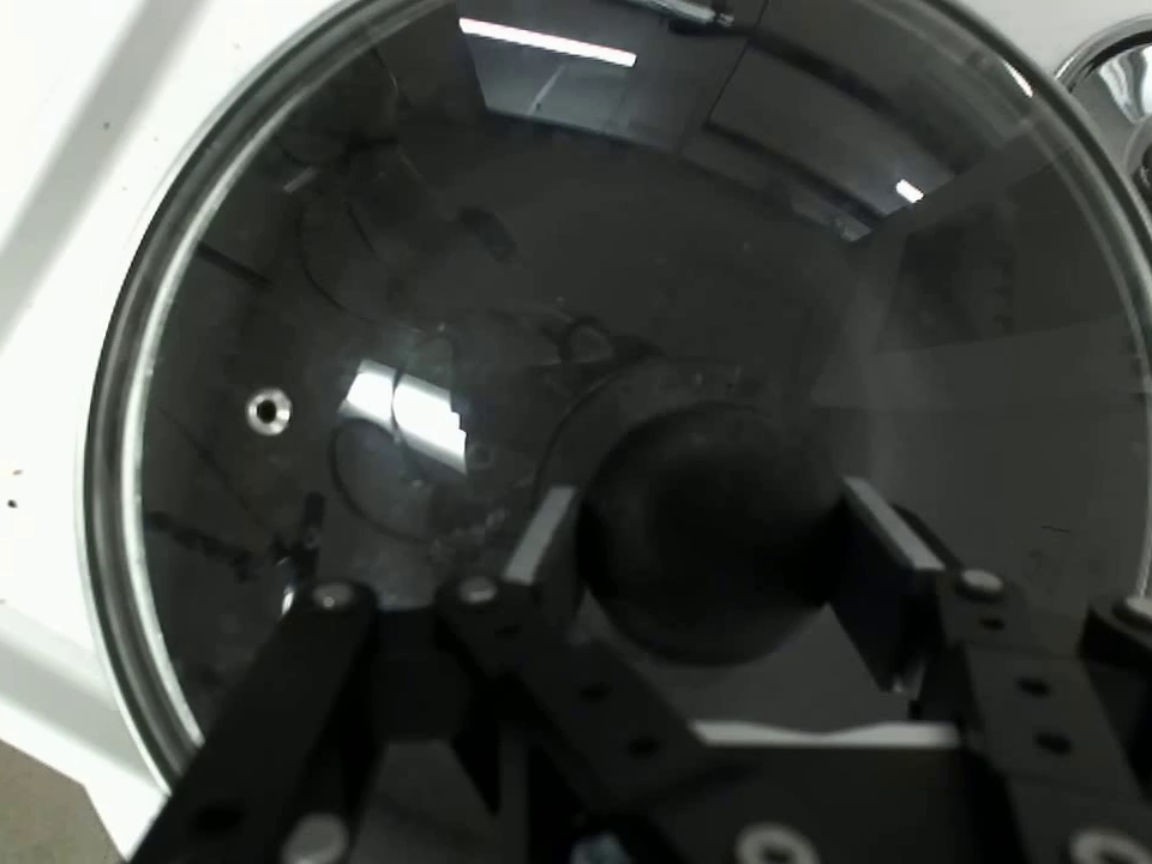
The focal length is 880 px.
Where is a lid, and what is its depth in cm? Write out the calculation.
Pixel: (573, 241)
Opposite edges: (93, 420), (1150, 230)
Size in pixels = sqrt((1150 - 93)^2 + (420 - 230)^2) = 1074 px
True size: about 23.8 cm
Distance = focal length * true size / size in pixels = 880 * 23.8 / 1074 = 19.5 cm
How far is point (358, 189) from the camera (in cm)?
20.0
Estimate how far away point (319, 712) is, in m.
0.096
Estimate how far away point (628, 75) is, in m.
0.199
